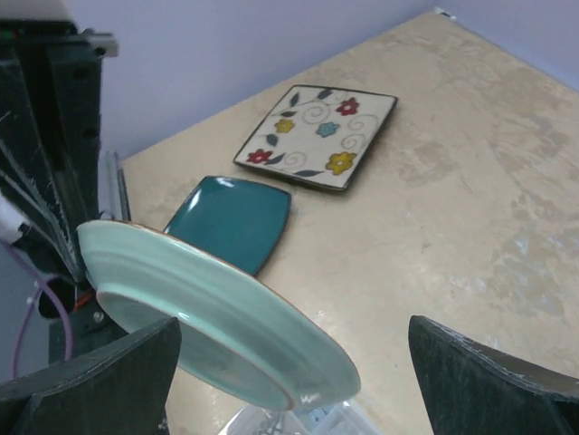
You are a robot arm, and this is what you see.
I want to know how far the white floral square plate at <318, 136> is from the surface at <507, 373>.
23.3 in.
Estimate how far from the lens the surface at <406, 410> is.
15.2 in.
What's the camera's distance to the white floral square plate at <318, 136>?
25.5 in.
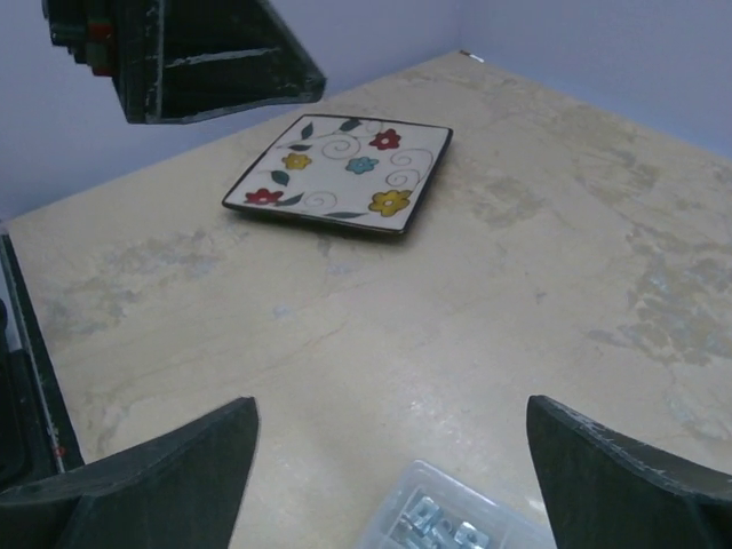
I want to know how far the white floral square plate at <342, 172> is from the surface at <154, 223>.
8.6 in.
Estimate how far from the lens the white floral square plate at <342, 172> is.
23.0 in.
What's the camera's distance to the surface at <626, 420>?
13.4 in.
